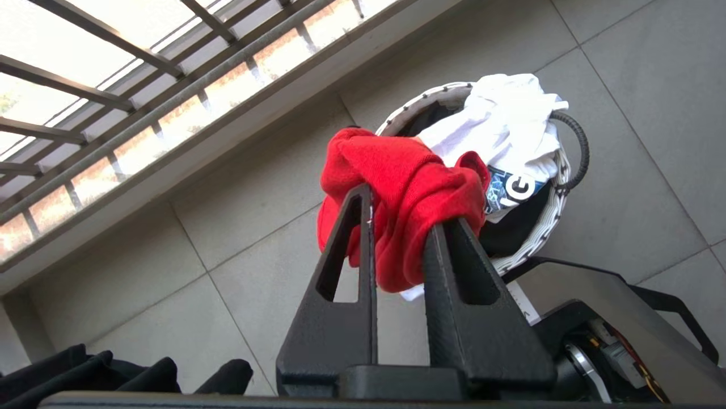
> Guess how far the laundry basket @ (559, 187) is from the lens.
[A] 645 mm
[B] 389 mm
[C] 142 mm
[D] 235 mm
A
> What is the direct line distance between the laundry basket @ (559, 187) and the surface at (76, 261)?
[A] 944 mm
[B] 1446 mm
B
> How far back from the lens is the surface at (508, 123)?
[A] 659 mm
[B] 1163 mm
A
